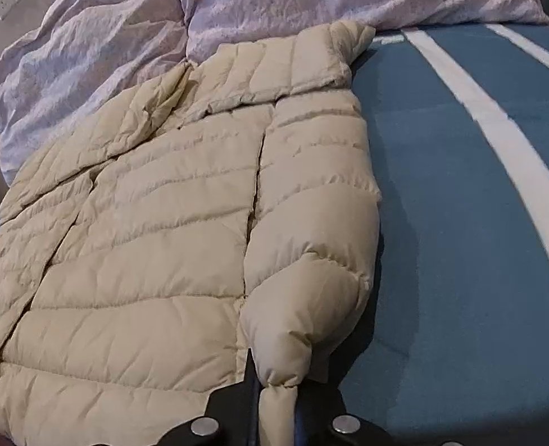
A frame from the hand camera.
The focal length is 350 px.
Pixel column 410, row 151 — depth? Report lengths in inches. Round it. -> 8 inches
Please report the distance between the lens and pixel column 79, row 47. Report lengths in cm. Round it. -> 56 centimetres
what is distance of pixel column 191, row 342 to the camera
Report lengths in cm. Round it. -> 14 centimetres
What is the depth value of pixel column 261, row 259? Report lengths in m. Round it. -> 0.15 metres
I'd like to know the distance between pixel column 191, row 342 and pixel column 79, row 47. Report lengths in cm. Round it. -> 69 centimetres
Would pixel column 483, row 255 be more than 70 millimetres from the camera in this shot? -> yes
